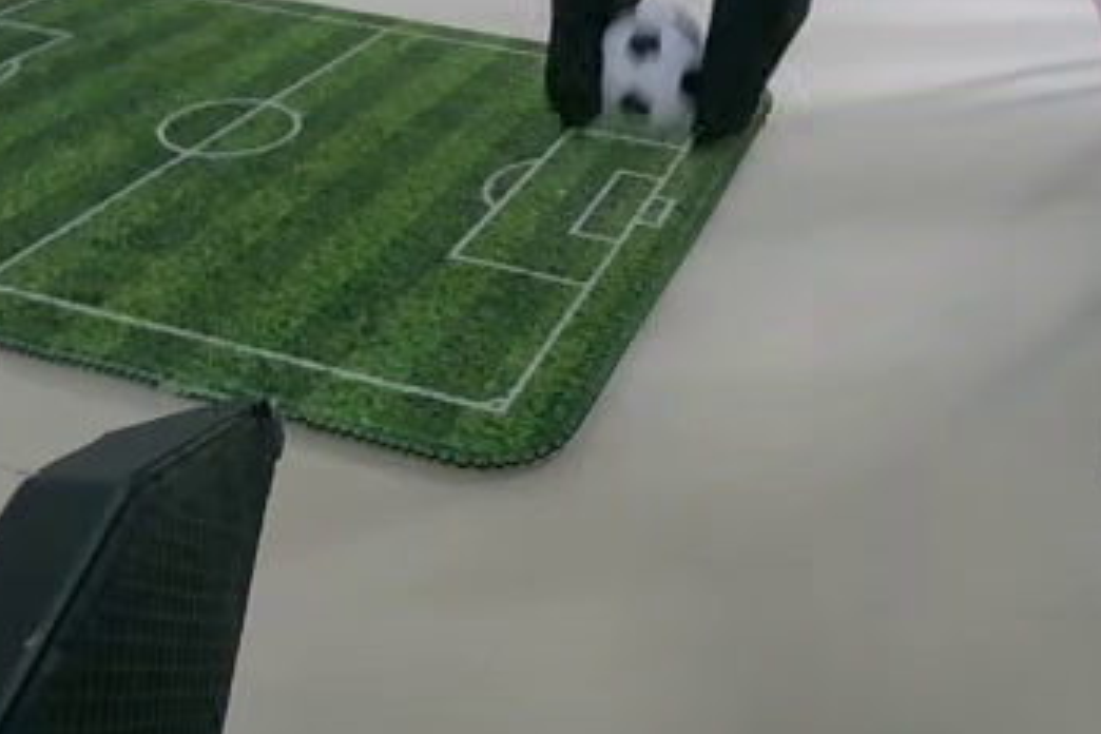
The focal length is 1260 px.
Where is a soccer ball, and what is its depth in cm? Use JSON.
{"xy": [650, 42], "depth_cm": 26.5}
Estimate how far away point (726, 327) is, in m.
0.243
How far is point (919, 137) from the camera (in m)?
0.338
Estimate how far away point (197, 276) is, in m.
0.240
